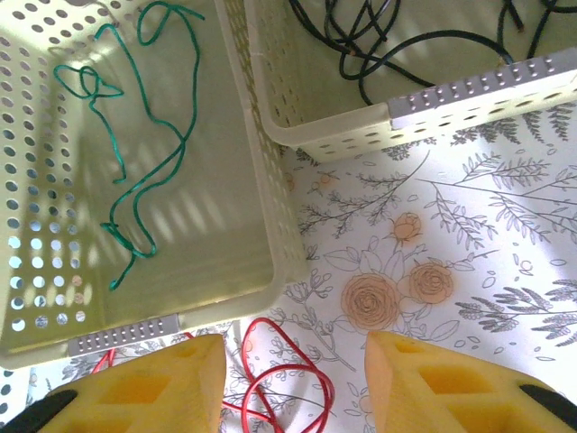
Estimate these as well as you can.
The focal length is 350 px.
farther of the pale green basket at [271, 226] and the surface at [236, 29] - the surface at [236, 29]
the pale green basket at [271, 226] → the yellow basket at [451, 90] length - 0.11 metres
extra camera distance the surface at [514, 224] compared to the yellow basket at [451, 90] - 0.06 metres
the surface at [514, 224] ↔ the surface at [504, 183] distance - 0.03 metres
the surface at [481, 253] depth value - 0.22 metres
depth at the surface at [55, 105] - 0.33 metres
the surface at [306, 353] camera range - 0.25 metres
